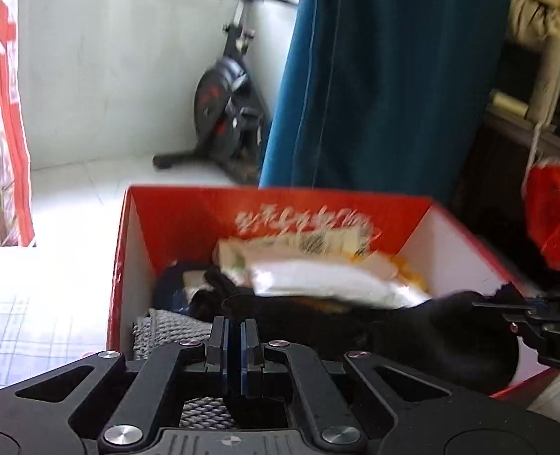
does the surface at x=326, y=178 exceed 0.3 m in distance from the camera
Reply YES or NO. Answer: YES
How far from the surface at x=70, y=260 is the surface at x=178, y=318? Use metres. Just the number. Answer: 0.27
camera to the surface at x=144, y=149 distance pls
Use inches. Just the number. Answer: 77
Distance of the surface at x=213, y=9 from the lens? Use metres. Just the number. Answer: 1.74
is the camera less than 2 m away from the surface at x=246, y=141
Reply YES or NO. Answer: YES
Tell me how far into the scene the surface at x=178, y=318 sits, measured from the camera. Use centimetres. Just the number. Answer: 19
